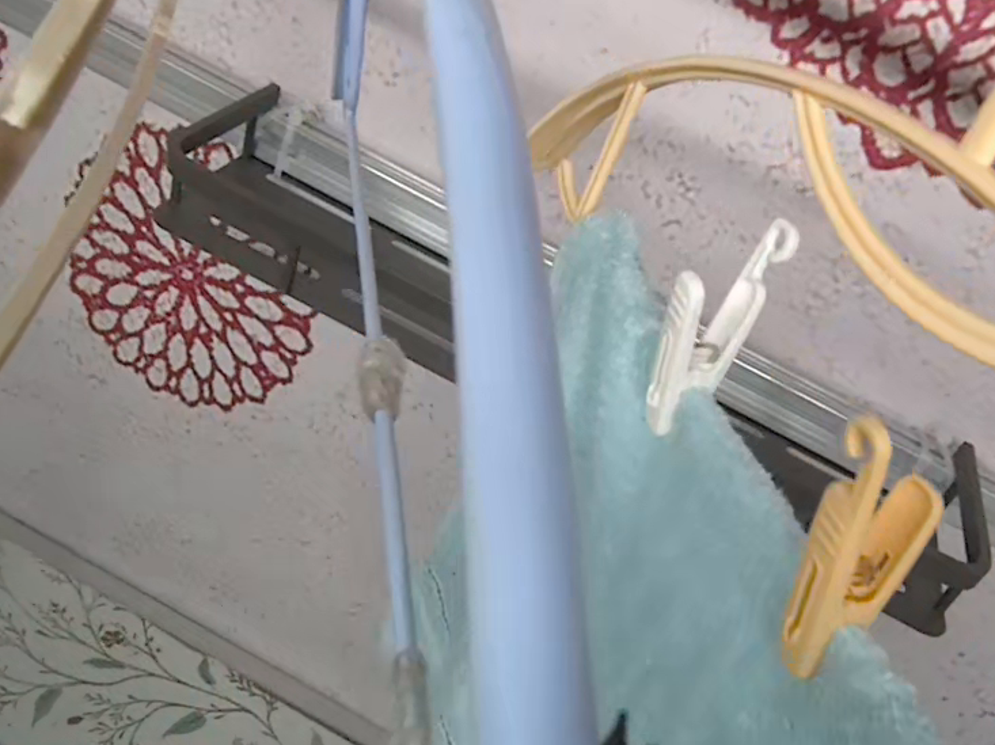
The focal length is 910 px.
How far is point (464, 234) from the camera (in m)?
0.098
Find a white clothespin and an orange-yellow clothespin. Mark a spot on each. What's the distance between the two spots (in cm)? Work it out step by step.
White clothespin: at (695, 357), depth ≈ 29.4 cm
Orange-yellow clothespin: at (868, 533), depth ≈ 23.1 cm
Gap in the image plane ≈ 5.2 cm
Depth gap = 29.4 - 23.1 = 6.3 cm
Distance = √(gap in the image plane² + depth gap²) = √(5.2² + 6.3²) = 8.2 cm
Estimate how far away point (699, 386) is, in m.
0.293
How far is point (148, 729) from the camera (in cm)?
67.7
